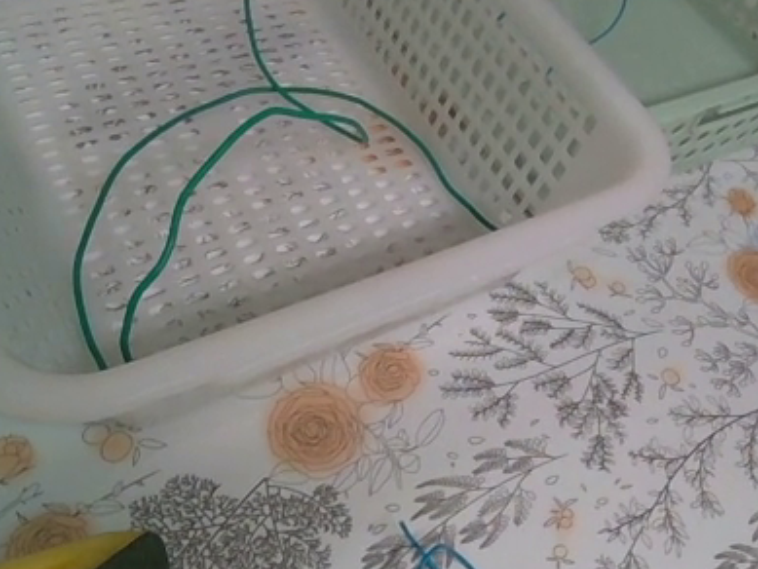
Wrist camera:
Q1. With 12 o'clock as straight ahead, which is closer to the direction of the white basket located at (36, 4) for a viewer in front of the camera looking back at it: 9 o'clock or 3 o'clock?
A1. 3 o'clock

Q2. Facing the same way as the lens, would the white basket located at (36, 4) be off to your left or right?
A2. left

